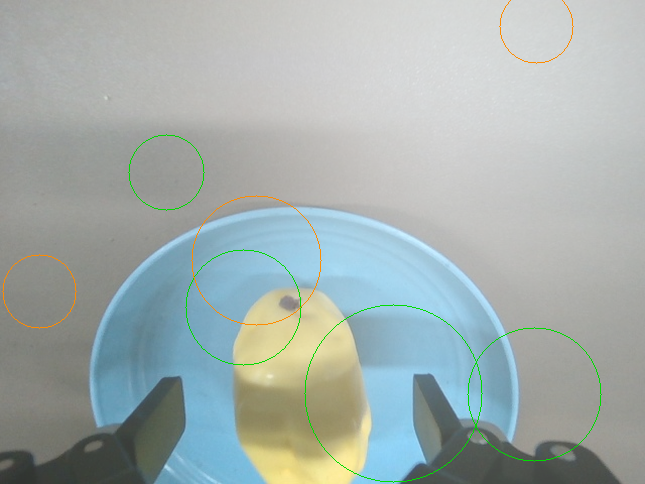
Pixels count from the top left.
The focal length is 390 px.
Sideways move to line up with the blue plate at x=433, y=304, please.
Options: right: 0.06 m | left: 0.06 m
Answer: right: 0.06 m
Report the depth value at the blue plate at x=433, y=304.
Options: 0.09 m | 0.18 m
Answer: 0.18 m
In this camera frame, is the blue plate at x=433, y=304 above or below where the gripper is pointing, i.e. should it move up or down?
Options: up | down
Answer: up
